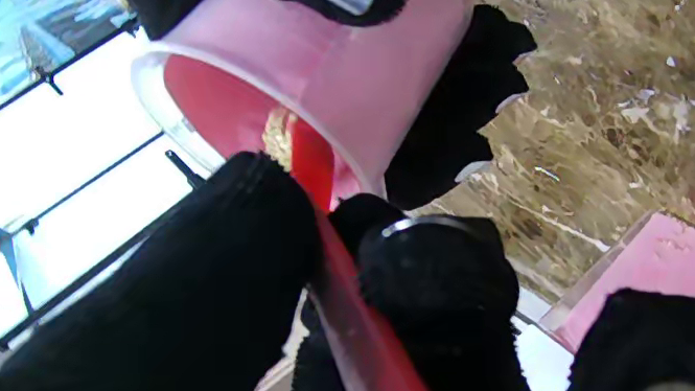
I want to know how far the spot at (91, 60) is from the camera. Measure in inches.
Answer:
103.8 in
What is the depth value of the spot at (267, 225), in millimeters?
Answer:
88 mm
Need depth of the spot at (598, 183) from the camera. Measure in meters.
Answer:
0.332 m
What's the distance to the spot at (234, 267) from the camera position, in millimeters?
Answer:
81 mm
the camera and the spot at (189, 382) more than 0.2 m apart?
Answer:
no
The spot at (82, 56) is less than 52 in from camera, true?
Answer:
no
